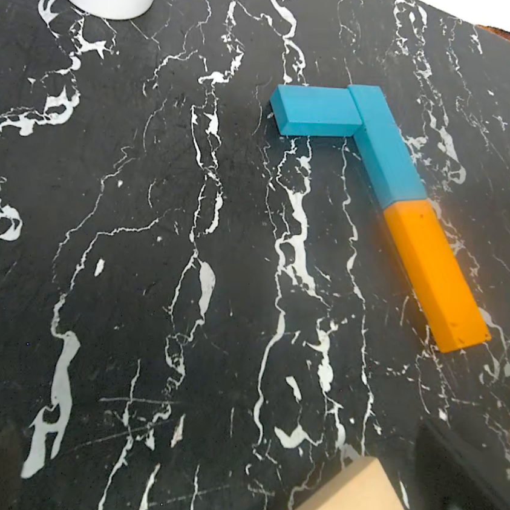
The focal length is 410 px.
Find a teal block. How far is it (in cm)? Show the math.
Pixel: (385, 155)
Edge pixels: (354, 85), (403, 200)
Size in pixels = √((403 - 354)² + (200 - 85)²) = 125 px
Real size ≈ 8.6 cm
Distance = focal length × real size / size in pixels = 410 × 8.6 / 125 = 28.2 cm
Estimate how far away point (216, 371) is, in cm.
19.3
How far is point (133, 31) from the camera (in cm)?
27.5
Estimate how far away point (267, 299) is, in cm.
21.8
